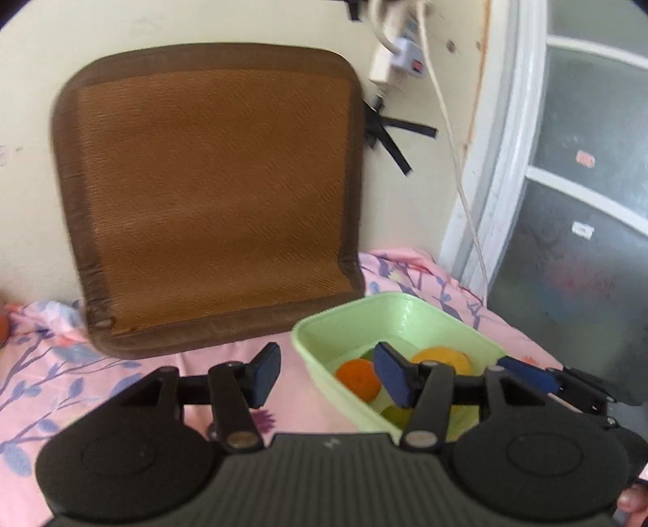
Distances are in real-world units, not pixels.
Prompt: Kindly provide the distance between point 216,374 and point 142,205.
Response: 28.2 cm.

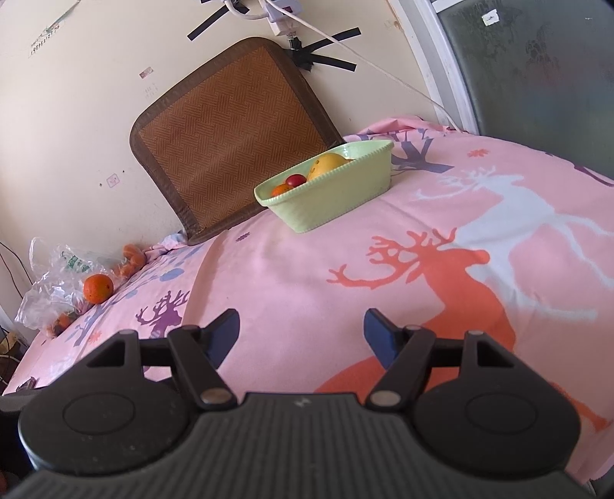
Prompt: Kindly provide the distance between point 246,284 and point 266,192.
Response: 19.5 cm.

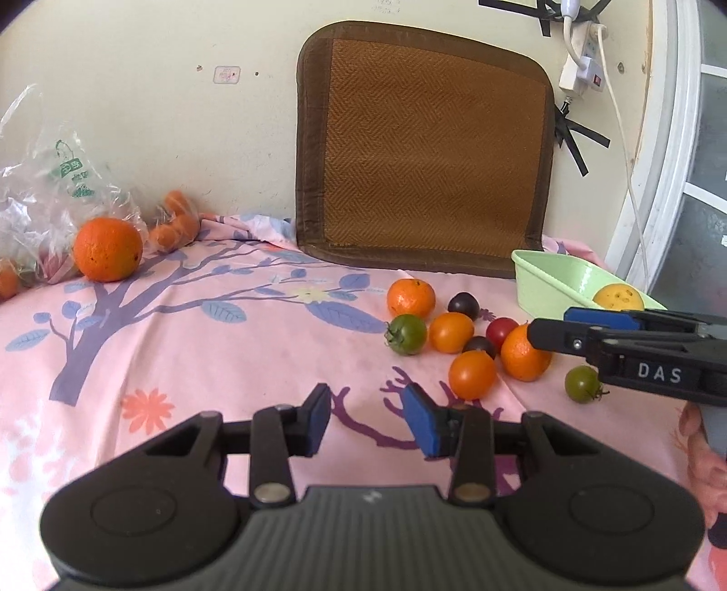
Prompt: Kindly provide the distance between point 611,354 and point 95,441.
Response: 25.6 cm.

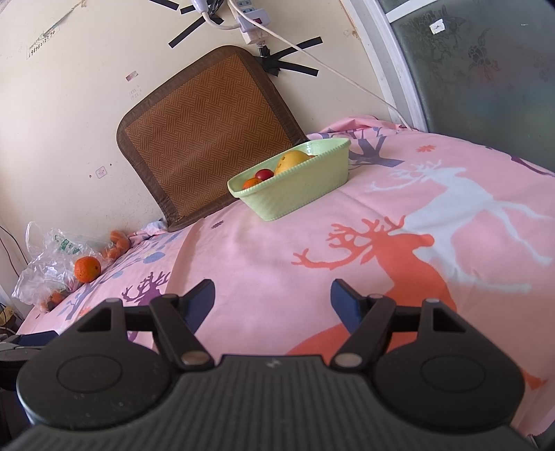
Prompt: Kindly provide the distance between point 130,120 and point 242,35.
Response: 33.7 cm.

